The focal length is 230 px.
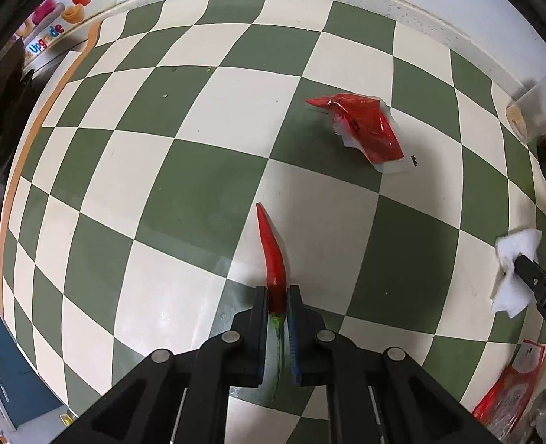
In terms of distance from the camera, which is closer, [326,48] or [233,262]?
[233,262]

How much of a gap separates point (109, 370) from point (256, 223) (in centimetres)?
19.0

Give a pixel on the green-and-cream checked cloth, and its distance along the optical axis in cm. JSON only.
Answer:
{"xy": [185, 188], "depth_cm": 15.3}

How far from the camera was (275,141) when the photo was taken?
15.3cm

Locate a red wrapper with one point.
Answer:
(363, 128)

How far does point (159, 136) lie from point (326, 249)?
0.160 metres

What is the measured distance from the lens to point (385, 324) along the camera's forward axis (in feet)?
0.443

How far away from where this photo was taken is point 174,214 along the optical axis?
0.150 meters

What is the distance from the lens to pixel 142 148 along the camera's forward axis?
0.164 m

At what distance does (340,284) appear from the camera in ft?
0.461

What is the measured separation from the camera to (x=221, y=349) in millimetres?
68

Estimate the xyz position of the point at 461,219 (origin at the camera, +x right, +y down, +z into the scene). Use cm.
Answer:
(15.6, -0.5, 14.0)

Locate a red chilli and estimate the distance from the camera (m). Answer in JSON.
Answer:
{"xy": [271, 255], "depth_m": 0.132}

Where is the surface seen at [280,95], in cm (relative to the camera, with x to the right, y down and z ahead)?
(0.6, -10.1, 16.1)

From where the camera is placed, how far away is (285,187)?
0.149 meters

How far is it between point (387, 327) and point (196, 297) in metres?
0.136

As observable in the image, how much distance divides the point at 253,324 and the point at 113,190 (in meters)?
0.163

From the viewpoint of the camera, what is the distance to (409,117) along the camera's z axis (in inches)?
6.22
